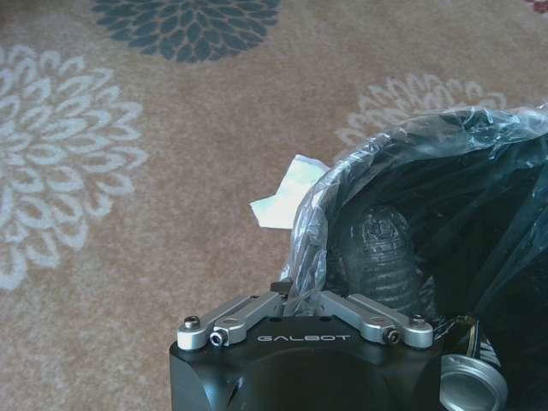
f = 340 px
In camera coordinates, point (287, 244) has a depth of 0.484 metres.
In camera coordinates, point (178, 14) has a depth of 0.668 metres.
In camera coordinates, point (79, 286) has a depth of 0.424 metres.
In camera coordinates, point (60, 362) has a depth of 0.385 metres.
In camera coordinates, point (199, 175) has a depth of 0.515 metres.
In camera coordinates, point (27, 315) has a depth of 0.402 metres.
